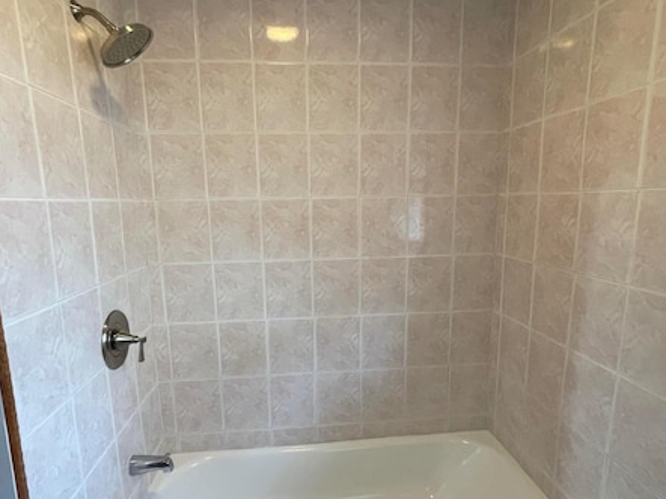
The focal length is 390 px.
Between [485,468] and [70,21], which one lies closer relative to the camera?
[70,21]

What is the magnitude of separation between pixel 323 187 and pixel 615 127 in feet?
2.80

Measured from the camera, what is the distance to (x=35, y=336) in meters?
0.75

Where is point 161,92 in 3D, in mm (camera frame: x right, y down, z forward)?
(-573, -519, 1342)

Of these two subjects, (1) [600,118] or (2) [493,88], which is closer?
(1) [600,118]

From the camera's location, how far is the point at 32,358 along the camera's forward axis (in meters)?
0.74

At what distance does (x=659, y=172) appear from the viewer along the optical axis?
852 mm

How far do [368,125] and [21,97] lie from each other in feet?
3.26

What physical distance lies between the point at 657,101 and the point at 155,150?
1.39 meters

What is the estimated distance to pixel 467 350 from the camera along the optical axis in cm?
158

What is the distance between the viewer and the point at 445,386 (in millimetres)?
1589

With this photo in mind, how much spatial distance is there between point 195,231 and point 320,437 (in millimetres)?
961

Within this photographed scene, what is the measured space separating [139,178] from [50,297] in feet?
2.05

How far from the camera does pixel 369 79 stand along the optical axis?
142 centimetres

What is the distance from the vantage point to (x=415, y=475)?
1.60 meters

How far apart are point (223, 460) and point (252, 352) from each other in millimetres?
452

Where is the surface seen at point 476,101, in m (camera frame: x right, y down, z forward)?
(0.52, -0.53, 1.46)

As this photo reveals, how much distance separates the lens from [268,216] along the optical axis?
1428 mm

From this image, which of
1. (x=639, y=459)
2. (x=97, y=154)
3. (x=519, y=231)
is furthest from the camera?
(x=519, y=231)

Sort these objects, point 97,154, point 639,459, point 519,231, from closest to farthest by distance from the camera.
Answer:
point 639,459, point 97,154, point 519,231

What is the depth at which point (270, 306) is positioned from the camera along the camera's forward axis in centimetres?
147

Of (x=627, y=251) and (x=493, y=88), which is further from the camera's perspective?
(x=493, y=88)

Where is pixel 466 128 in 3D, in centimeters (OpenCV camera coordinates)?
(49, -43, 147)
